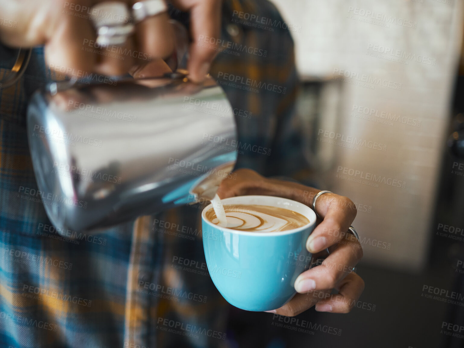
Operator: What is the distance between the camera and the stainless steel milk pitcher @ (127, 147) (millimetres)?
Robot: 239
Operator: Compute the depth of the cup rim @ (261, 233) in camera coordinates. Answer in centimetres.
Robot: 31.0
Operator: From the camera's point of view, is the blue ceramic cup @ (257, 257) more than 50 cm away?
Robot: no
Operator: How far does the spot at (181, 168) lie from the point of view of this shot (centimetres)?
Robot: 26.0
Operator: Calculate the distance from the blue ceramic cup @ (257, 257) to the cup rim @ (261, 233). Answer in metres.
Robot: 0.019
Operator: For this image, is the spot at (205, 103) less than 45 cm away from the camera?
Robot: yes
